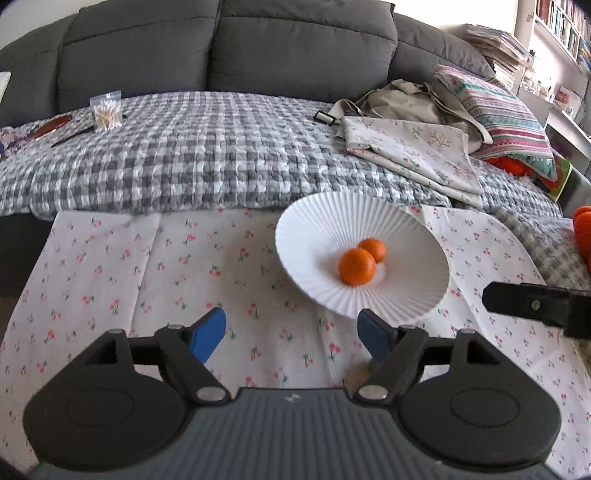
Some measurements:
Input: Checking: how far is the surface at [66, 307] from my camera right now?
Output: 9.0 inches
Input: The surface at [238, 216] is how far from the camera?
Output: 14.6 inches
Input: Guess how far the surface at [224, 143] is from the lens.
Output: 15.5 inches
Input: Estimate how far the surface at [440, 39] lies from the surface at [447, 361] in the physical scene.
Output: 45.3 inches
